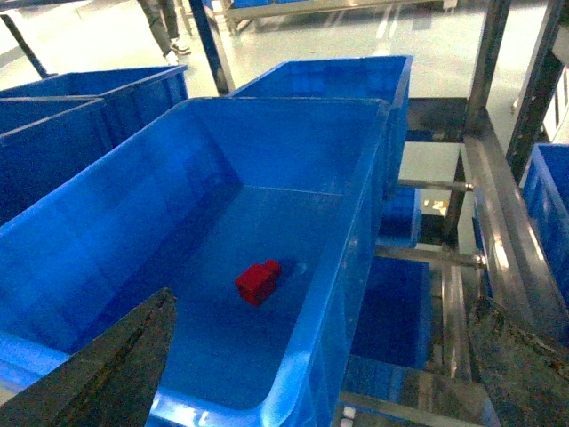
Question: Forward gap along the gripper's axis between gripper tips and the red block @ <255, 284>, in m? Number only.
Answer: 0.255

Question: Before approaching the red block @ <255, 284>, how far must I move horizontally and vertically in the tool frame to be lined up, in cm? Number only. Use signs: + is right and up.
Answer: [-5.4, -20.9]

